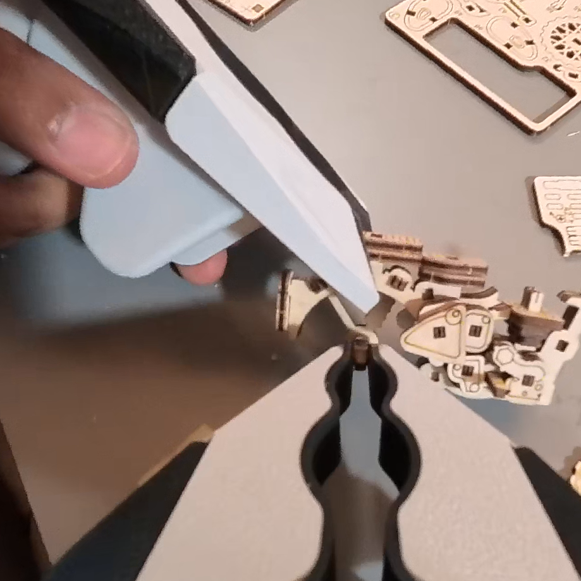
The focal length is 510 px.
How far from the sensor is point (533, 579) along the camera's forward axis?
0.059 meters

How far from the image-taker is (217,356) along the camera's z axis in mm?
172

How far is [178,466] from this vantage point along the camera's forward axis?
88mm

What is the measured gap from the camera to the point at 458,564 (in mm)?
63

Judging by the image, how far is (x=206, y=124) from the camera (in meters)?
0.121

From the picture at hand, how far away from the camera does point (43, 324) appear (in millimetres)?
183

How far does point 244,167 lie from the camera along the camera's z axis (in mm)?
123

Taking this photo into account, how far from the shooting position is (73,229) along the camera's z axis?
0.203 meters

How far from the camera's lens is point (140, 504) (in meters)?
0.080
